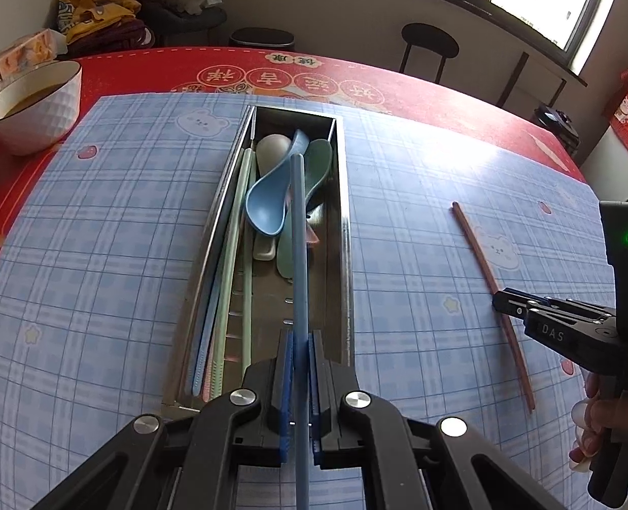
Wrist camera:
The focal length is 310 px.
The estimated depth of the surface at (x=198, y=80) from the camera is 37.8 centimetres.
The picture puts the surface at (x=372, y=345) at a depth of 20.9 centimetres.
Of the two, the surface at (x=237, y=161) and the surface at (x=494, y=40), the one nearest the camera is the surface at (x=237, y=161).
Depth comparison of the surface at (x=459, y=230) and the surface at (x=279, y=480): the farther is the surface at (x=459, y=230).
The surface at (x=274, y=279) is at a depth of 22.3 centimetres.
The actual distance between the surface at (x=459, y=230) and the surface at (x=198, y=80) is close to 39.6 centimetres.
